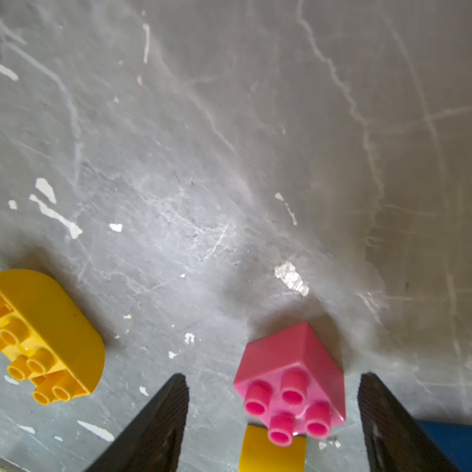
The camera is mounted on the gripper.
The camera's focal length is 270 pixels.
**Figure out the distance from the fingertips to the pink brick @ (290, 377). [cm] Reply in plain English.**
The separation between the fingertips and the pink brick @ (290, 377) measures 1 centimeter.

